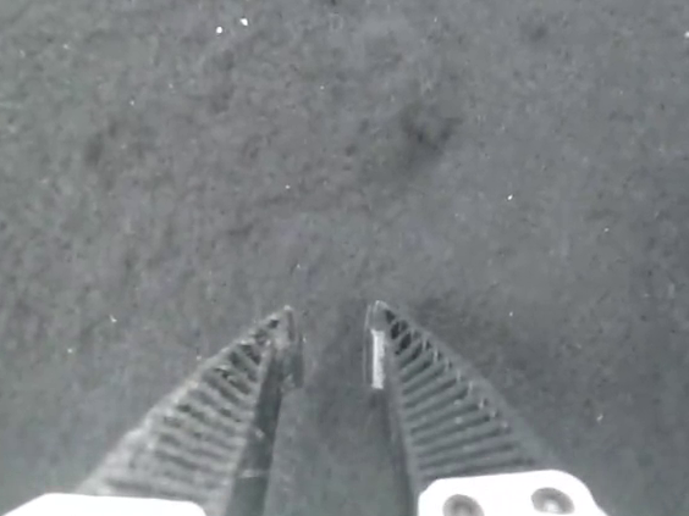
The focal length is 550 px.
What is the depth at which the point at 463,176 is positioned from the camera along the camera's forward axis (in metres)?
0.146

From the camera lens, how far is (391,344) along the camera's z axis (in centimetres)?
11.5

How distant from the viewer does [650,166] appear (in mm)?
148

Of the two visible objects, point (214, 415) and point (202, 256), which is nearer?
point (214, 415)

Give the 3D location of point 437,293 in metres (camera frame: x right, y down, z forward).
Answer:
(0.024, 0.009, 0.143)

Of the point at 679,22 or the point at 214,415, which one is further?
the point at 679,22

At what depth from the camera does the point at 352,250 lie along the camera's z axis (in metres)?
0.143

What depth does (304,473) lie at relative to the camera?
138mm

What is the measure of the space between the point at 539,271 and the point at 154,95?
10.9cm

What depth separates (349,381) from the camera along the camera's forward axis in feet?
0.460

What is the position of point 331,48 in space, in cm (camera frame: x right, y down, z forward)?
(-0.3, -5.5, 14.6)

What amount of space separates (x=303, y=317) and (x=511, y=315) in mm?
54

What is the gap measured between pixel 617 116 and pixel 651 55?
0.066 feet

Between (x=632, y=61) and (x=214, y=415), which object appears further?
(x=632, y=61)

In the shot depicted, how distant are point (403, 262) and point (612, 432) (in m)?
0.069

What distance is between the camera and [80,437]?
0.137m

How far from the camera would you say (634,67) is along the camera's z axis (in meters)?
0.150

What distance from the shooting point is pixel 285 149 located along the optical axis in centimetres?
14.4

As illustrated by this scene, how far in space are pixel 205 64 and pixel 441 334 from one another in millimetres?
93

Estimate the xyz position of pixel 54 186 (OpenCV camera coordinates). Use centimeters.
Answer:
(-7.3, -1.8, 14.0)

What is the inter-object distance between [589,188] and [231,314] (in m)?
0.099
